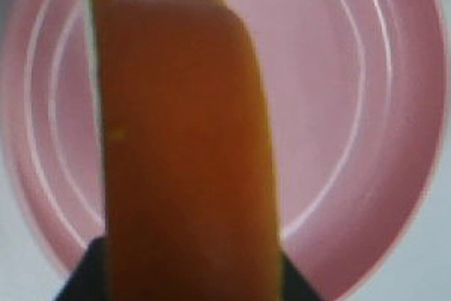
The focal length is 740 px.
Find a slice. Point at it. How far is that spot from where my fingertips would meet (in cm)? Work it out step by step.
Where the fingertips would meet: pixel (175, 288), depth ≈ 12.1 cm
Slice: pixel (194, 268), depth ≈ 7.5 cm
Ahead = object depth - fingertip depth = 7.5 - 12.1 = -4.6 cm
Right of the fingertips ≈ 0.2 cm
Down from the fingertips ≈ -1.4 cm
Straight-line distance = sqrt(ahead^2 + right^2 + down^2) = sqrt((-4.6)^2 + 0.2^2 + (-1.4)^2) = 4.8 cm
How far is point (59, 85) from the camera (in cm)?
29.9
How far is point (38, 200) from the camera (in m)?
0.288
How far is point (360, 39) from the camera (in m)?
0.355
